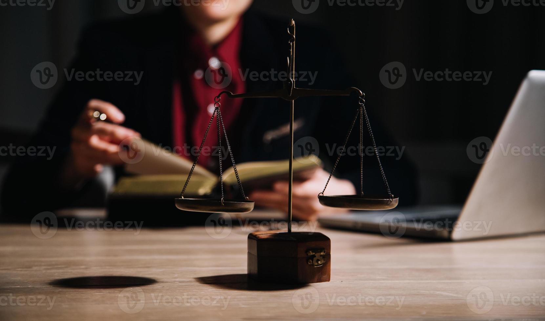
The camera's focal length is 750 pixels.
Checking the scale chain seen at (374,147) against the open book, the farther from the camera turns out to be the open book.
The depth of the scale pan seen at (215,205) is 74.5 cm.
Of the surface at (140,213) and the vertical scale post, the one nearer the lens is the vertical scale post.
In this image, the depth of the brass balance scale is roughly 74.9 cm.
